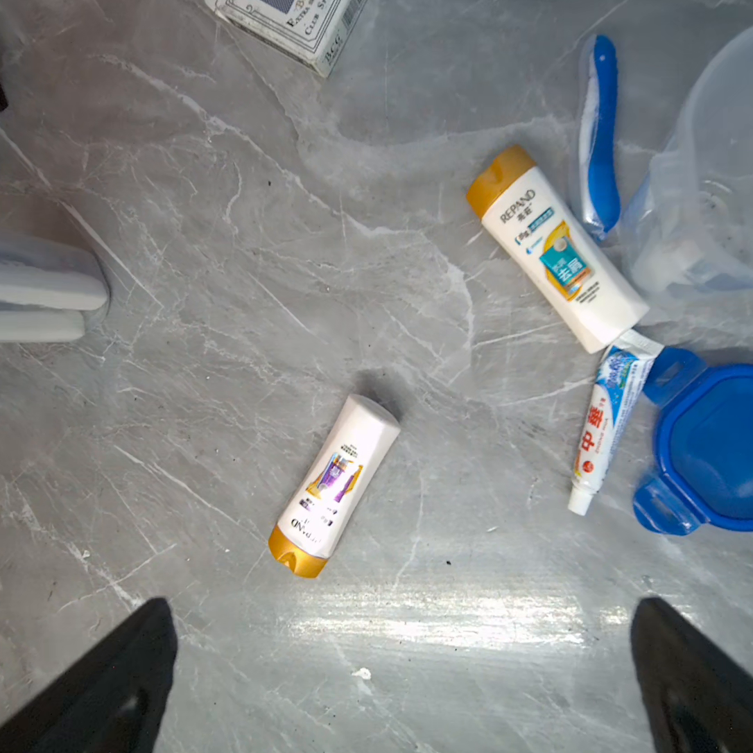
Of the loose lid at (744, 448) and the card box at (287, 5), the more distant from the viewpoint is the card box.
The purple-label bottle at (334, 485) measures 38 millimetres across.
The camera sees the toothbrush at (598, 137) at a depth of 275 millimetres.
